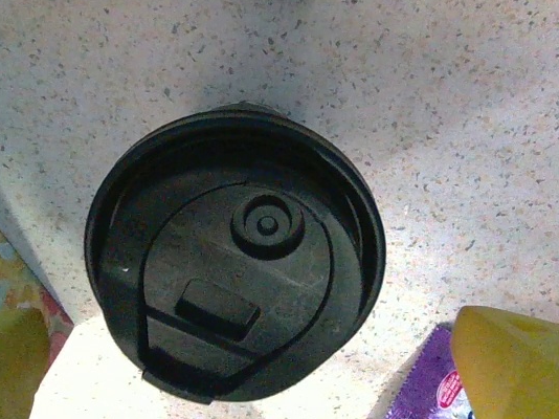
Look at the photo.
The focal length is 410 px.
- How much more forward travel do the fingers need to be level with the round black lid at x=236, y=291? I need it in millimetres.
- The round black lid at x=236, y=291 is 17 mm ahead.
